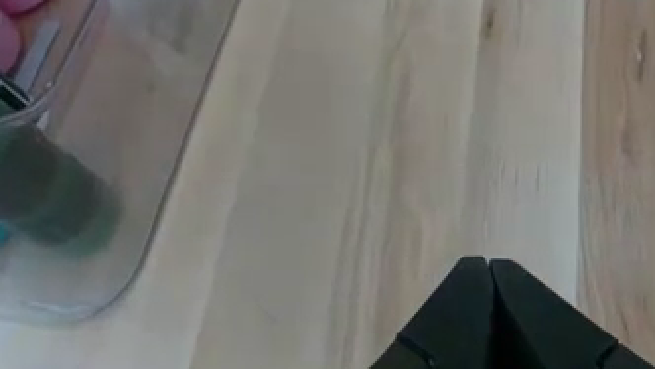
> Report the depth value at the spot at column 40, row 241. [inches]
10.0 inches
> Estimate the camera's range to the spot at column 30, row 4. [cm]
33.0 centimetres
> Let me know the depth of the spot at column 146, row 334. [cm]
24.8 centimetres
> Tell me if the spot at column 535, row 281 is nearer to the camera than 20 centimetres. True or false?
true
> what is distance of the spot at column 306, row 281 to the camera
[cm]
24.1 centimetres
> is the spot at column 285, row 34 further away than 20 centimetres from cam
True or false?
true
